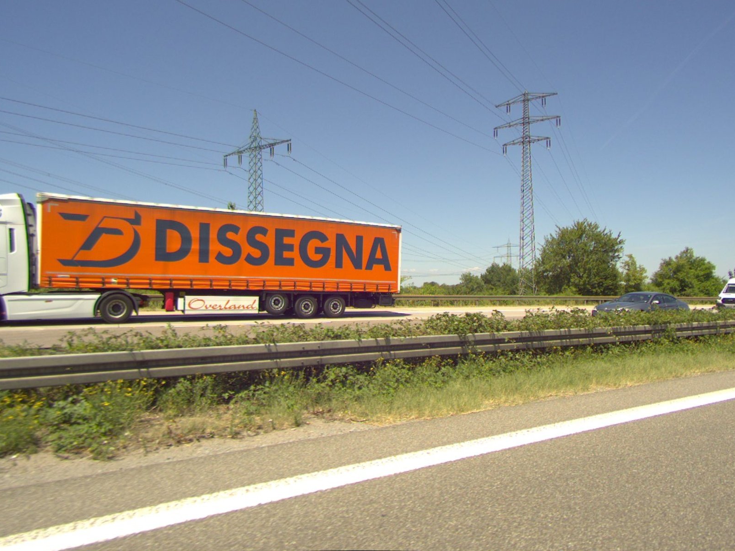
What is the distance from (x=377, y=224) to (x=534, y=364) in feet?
44.8

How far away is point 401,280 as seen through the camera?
20987 mm

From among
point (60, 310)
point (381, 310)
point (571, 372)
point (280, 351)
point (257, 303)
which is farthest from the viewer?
point (381, 310)

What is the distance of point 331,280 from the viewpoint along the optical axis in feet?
62.8

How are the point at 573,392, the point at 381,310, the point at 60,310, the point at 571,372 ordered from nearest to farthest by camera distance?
1. the point at 573,392
2. the point at 571,372
3. the point at 60,310
4. the point at 381,310

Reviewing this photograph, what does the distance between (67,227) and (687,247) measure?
2407 inches

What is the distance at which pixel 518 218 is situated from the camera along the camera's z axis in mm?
74374

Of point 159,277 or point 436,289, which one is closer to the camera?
point 159,277

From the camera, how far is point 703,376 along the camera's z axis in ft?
24.4

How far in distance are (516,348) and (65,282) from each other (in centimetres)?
1393

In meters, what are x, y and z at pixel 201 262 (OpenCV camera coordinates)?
(-6.09, -0.46, 16.49)

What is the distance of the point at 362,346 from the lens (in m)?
6.40

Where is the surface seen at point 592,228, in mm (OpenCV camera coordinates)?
(22586, -4504, 45737)

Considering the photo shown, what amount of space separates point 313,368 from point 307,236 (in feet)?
41.2

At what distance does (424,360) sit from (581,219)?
150 ft

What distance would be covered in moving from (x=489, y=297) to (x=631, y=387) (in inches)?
1188

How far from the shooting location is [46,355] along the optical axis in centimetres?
448

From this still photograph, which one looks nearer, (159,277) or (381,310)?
(159,277)

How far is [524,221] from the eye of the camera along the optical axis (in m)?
74.0

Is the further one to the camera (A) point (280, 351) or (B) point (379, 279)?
(B) point (379, 279)

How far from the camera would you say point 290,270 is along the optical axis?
18.2 meters

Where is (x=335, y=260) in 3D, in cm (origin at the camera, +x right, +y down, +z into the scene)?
(-139, -61, 1925)

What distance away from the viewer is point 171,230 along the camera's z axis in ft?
52.3
